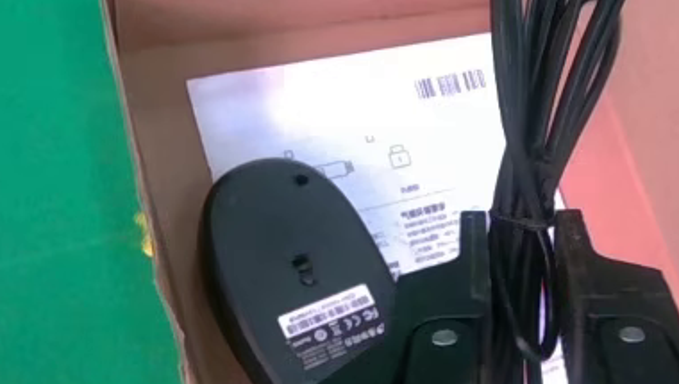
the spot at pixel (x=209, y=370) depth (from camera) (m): 0.29
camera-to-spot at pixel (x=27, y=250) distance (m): 0.30
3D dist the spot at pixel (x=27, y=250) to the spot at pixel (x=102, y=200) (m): 0.03
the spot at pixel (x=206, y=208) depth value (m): 0.29
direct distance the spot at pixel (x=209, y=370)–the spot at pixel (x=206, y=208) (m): 0.06
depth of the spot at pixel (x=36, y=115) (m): 0.32
